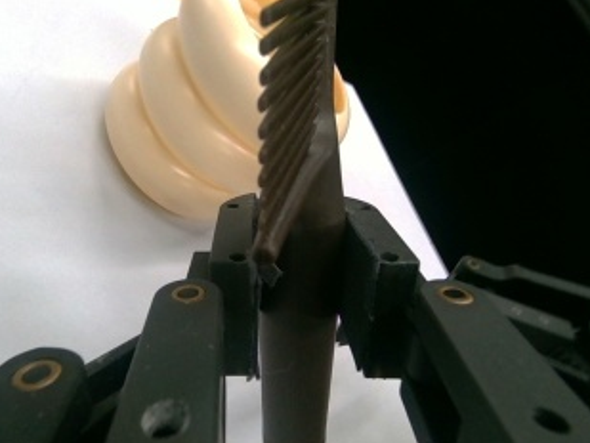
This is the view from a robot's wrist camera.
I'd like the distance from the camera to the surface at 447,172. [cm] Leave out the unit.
115.0
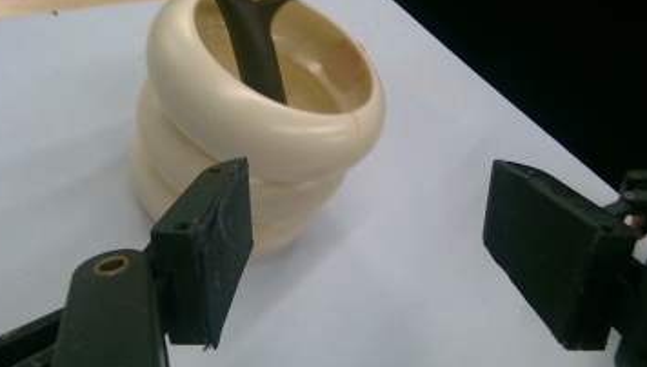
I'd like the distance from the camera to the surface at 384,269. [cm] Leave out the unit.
24.6
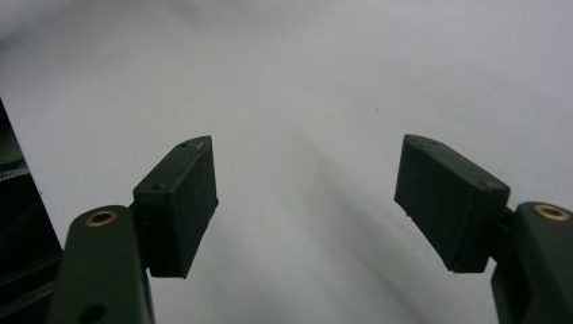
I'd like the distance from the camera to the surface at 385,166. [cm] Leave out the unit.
15.1
